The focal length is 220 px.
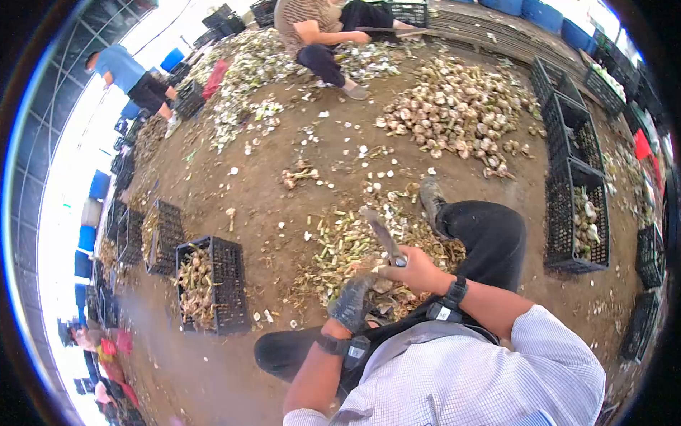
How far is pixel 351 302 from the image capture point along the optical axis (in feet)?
1.228

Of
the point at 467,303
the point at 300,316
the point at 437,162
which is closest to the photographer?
the point at 467,303

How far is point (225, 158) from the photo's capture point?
1199 millimetres

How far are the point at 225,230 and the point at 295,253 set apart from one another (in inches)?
18.67

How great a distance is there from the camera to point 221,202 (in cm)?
110.9

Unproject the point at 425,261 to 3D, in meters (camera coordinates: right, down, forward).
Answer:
(0.159, 0.089, 0.385)

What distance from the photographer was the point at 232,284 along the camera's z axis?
846 mm

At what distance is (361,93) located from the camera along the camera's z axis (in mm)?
1050

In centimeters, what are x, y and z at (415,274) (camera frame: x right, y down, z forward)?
(14.0, 11.4, 38.4)

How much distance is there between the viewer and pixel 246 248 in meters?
0.965

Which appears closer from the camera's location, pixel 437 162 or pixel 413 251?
pixel 413 251

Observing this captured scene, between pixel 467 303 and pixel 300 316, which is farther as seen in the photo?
pixel 300 316

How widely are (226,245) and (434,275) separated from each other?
839 millimetres

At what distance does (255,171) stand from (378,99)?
762 millimetres

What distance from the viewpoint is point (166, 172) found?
139.6cm

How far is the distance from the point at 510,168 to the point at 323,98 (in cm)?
102.9

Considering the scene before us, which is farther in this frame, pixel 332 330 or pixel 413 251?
pixel 413 251

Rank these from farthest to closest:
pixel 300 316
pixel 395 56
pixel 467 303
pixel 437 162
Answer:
1. pixel 395 56
2. pixel 437 162
3. pixel 300 316
4. pixel 467 303

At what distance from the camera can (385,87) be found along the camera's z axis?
40.44 inches

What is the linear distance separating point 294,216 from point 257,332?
55.6 centimetres

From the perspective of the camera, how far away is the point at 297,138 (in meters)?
1.100

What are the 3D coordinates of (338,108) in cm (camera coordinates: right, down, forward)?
(-1.5, -55.7, 108.8)

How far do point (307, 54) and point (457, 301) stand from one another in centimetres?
105.7
